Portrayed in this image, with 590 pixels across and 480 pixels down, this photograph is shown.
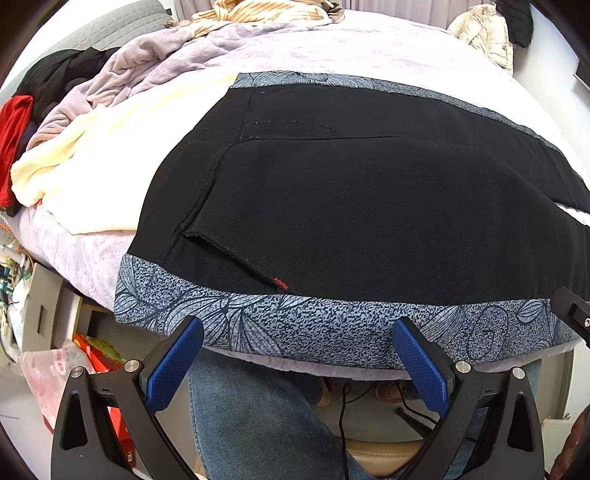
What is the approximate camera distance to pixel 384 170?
0.483 ft

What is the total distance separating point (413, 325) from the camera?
9.5 cm

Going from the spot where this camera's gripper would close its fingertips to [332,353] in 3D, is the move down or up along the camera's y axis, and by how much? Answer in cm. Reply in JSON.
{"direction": "down", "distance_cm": 2.5}

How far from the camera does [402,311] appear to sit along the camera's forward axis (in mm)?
116

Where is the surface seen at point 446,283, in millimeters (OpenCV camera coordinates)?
(96, 20, 122)

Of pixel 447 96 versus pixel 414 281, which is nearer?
pixel 414 281

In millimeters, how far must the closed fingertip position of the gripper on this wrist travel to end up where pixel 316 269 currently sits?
27

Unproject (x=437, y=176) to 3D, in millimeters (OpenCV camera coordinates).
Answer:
(104, -56, 138)

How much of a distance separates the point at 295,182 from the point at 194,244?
0.276ft

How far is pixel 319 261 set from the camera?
0.135 meters

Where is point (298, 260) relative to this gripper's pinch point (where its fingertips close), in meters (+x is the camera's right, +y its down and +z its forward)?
(0.001, -0.029, 0.006)

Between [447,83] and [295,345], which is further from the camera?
[447,83]

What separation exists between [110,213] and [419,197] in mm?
282

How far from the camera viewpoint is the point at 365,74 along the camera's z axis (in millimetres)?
280

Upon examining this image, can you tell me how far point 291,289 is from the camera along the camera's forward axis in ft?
0.428

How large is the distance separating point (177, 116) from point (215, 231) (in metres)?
0.237

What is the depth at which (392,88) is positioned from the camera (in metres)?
0.237

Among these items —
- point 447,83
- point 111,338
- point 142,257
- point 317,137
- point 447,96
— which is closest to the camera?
point 142,257

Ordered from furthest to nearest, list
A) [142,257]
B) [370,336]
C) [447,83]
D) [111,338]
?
[111,338] > [447,83] > [142,257] > [370,336]

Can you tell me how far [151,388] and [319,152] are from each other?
0.594ft

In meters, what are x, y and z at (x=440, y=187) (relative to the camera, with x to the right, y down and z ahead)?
(0.104, -0.046, 0.136)

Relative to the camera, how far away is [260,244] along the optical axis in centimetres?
14.2

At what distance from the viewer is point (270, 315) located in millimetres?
119

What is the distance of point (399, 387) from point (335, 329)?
58.4cm

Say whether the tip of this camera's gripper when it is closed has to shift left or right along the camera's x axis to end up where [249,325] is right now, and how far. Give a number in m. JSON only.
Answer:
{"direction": "left", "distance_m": 0.026}

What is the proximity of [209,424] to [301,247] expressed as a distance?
0.226 meters

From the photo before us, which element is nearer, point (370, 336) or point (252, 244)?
point (370, 336)
